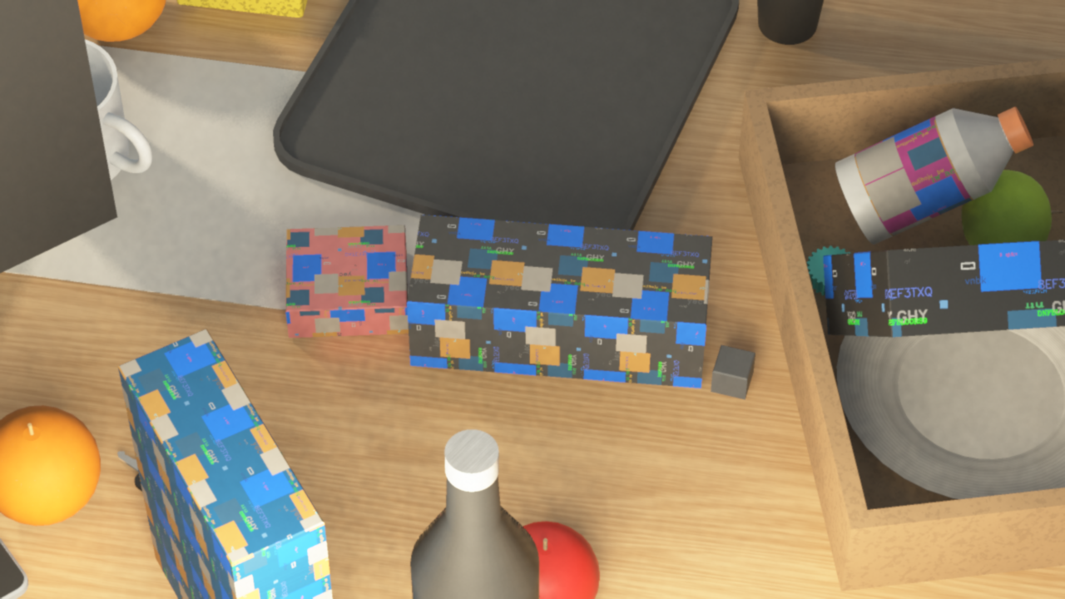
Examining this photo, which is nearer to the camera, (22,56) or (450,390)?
(22,56)

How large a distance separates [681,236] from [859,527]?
26.2 cm

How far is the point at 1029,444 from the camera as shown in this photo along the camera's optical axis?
6.275 feet

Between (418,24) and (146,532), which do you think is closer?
(146,532)

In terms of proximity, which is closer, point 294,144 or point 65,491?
point 65,491

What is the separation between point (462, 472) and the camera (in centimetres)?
154.4

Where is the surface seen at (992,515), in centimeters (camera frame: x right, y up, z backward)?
(29.6, -13.9, -179.9)

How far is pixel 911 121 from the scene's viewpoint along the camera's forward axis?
2052 millimetres

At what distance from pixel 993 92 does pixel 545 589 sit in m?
0.534

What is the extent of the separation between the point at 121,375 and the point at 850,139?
62.8cm

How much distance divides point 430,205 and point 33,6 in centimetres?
38.6

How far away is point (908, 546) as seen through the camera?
1815 millimetres

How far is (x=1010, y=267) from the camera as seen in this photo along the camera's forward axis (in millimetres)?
1793

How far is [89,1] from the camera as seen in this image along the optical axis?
82.42 inches

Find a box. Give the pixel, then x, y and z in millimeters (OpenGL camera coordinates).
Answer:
(346, 281), at (-131, 13, -1965)

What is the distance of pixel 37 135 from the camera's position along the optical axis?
1.841 meters

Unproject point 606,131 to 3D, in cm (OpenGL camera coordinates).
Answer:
(5.5, 12.5, -208.9)

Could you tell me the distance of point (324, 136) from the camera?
6.844 ft

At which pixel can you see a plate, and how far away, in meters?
[961,408], 1.931 meters
